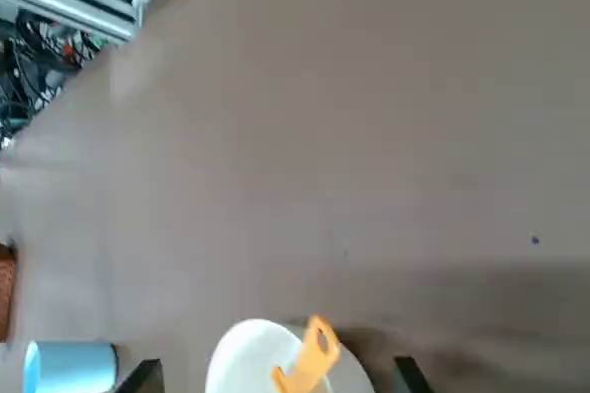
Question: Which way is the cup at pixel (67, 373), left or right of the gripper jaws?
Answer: Left, I think.

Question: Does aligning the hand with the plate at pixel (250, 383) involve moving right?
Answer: No

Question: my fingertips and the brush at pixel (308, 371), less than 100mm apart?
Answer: Yes

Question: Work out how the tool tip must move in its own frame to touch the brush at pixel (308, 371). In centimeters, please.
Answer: Move the gripper 1.1cm right, 2.7cm down and 4.3cm forward.

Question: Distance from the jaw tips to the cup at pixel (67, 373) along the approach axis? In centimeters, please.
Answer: About 25.5cm, forward only.

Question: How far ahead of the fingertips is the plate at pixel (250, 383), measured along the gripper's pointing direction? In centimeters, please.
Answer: 8.4cm from the fingertips.

